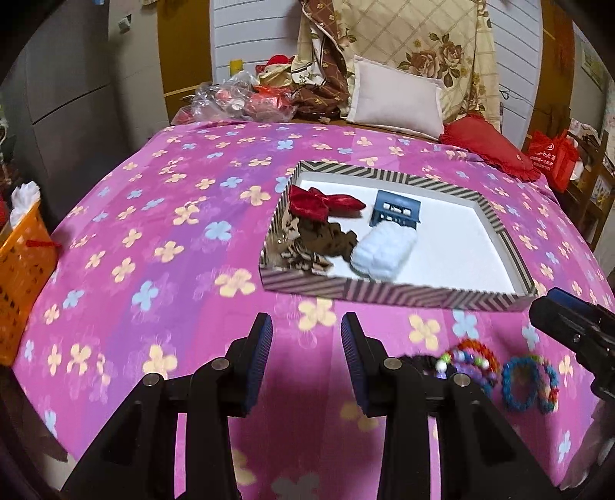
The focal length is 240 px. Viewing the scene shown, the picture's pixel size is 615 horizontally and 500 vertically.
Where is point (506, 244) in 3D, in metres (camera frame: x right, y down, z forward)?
(0.295, -0.021, 0.259)

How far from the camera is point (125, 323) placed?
19.5 cm

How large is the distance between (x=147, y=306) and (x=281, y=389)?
170 mm

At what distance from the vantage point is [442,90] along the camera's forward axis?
0.75 m

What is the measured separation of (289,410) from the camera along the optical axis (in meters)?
0.16

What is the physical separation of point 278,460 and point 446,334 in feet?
0.63

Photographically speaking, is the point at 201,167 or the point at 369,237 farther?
the point at 201,167

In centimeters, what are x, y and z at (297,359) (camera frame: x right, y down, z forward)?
(-0.9, 8.5, 18.7)

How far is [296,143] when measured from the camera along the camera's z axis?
1.706 ft

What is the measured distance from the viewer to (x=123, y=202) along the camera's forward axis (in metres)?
0.36

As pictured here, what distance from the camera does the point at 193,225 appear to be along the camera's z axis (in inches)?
12.02

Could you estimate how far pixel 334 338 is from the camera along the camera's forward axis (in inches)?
7.93

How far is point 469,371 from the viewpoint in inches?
6.19

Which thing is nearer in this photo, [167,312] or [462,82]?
[167,312]

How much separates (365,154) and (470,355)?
0.45 m

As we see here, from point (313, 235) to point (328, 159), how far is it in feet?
0.91

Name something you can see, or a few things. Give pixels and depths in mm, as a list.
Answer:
- box (384, 294): 208 mm

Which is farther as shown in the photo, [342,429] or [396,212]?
[396,212]
